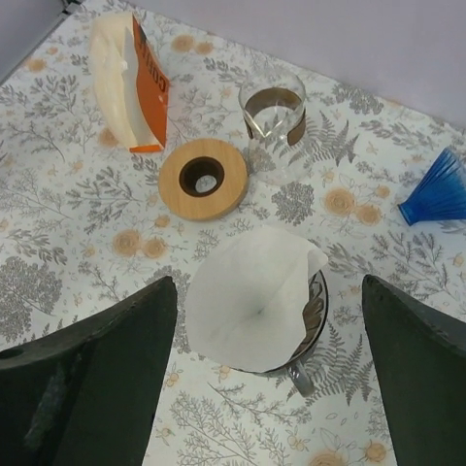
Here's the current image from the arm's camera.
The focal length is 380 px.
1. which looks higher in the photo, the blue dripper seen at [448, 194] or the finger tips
the blue dripper seen at [448, 194]
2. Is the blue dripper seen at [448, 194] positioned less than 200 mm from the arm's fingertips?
nope
